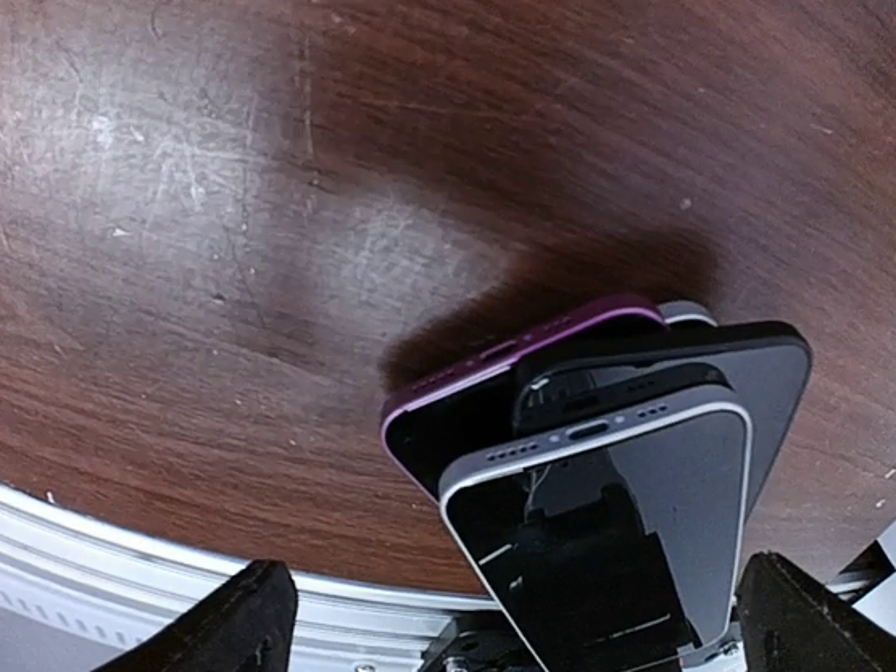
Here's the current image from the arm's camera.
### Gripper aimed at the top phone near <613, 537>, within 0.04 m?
yep

